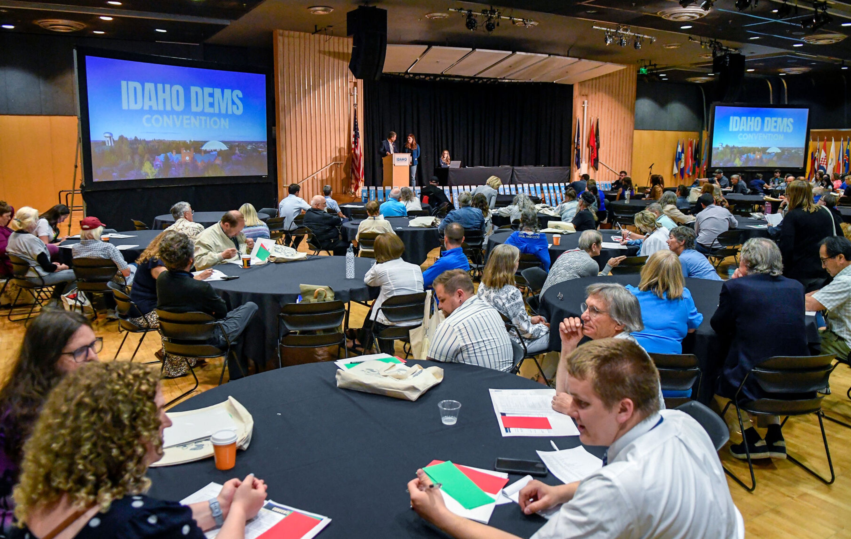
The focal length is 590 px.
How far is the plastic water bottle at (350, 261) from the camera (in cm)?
506.6
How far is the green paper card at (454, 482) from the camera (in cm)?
182.5
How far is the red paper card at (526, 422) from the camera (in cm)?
226.4
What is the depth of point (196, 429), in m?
2.16
